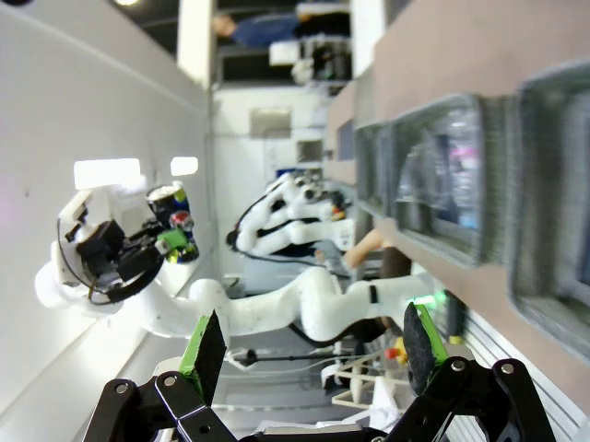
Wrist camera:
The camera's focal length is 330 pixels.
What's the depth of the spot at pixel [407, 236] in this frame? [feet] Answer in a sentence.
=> Along the camera's viewing axis, the spot at pixel [407, 236] is 1.9 ft out.
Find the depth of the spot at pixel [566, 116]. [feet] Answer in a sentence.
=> The distance between the lens and the spot at pixel [566, 116] is 0.8 ft.
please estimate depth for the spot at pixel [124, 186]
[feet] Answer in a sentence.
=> The distance from the camera to the spot at pixel [124, 186] comes out to 9.3 ft.
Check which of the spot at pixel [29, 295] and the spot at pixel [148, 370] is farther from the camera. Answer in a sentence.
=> Depth comparison of the spot at pixel [29, 295] and the spot at pixel [148, 370]: the farther is the spot at pixel [148, 370].
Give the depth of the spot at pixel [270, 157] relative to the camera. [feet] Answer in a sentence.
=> From the viewpoint of this photo, the spot at pixel [270, 157] is 20.8 ft away.
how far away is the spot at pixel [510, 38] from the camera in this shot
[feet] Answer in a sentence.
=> The distance between the lens and the spot at pixel [510, 38] is 1.1 ft.
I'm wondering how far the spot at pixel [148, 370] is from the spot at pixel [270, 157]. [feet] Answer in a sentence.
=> Measured point to point, the spot at pixel [270, 157] and the spot at pixel [148, 370] are 14.8 ft apart.
